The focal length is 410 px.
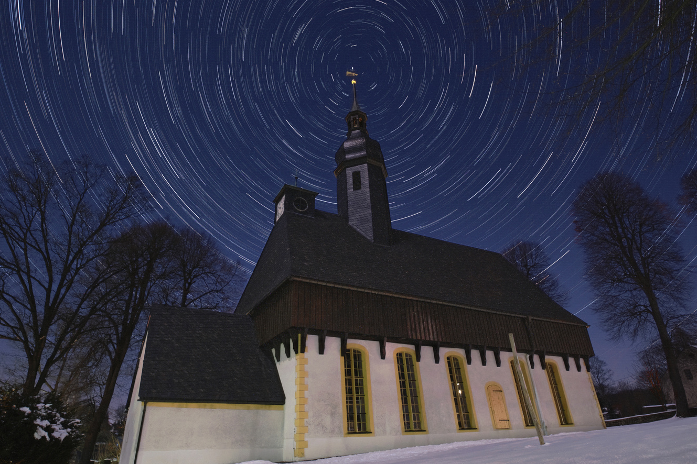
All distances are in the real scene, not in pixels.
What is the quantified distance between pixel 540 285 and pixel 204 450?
28610mm

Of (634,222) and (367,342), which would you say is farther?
(634,222)

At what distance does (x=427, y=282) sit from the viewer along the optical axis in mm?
20005

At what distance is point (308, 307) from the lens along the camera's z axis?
15.6m

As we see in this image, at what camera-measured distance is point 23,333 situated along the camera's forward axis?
52.4 feet

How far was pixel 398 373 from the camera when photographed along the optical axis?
1704cm

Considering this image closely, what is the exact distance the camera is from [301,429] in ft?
46.2

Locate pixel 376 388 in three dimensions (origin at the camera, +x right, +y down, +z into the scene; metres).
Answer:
(1.07, 6.01, 16.07)

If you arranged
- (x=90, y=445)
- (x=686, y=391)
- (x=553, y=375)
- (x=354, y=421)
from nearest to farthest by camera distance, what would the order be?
(x=354, y=421) → (x=90, y=445) → (x=553, y=375) → (x=686, y=391)

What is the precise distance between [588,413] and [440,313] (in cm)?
982

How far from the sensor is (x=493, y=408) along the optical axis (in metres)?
18.7

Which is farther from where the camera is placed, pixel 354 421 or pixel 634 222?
pixel 634 222

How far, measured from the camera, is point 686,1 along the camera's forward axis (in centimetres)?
375

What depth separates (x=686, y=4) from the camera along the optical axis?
3.83 m

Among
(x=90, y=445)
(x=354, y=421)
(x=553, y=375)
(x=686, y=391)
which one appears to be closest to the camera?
(x=354, y=421)

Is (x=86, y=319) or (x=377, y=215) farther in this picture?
(x=377, y=215)

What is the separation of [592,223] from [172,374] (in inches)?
951

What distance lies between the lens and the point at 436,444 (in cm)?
1544

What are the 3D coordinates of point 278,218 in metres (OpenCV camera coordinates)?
(-3.95, -0.78, 22.89)

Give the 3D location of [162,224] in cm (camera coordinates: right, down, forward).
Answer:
(-1059, -42, 2287)

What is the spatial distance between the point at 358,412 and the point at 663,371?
4536 centimetres

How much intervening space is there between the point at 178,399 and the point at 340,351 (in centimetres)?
593

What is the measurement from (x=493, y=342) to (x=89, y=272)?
19.6 m
